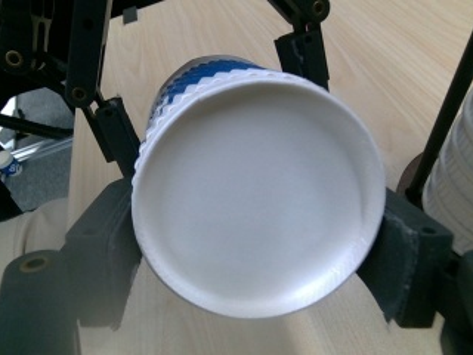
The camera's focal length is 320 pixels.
From the image, the width of the cup @ <259, 178> is estimated at 6cm.
The depth of the cup @ <259, 178> is 7cm.
